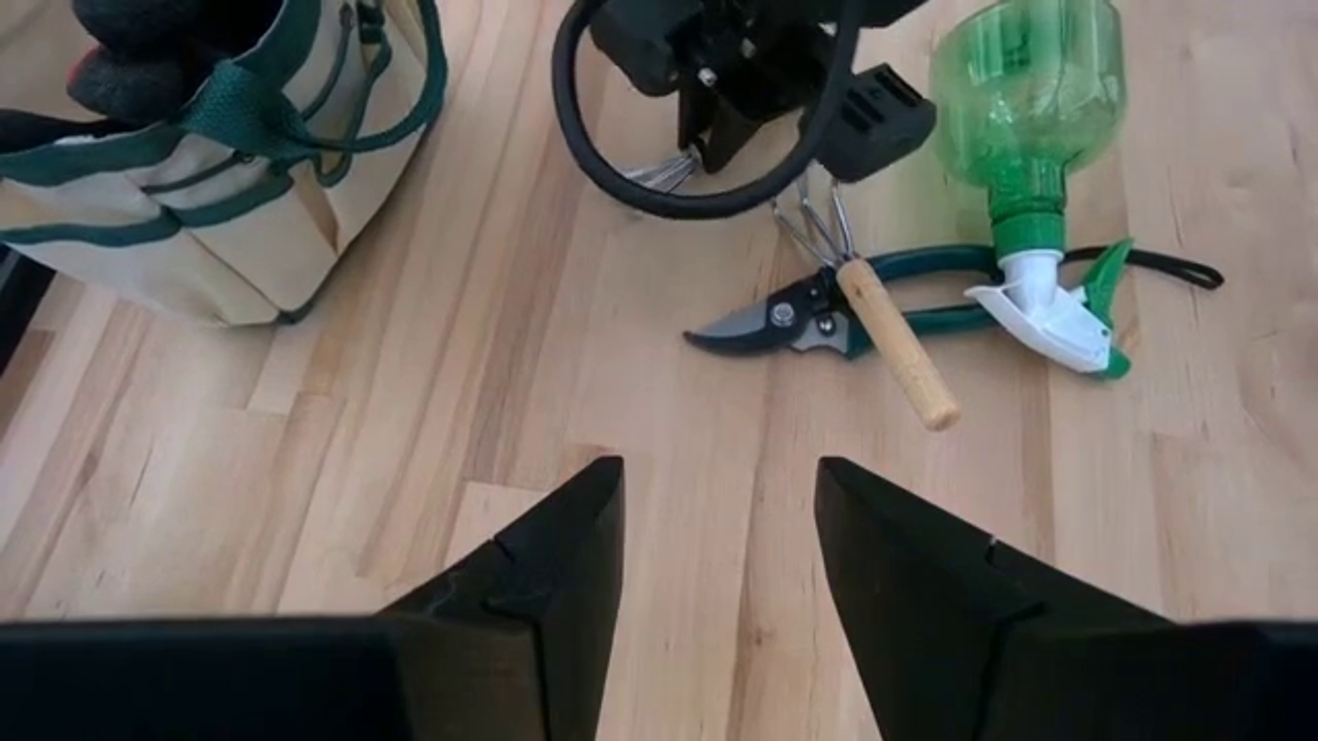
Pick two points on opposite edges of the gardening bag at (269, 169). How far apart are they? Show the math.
True size ≈ 17.3 cm
Edge pixels: (75, 275), (446, 74)
Apparent size = √((446 - 75)² + (275 - 74)²) = 422 px
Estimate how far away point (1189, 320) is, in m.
0.335
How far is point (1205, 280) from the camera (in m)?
0.340
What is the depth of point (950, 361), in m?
0.330
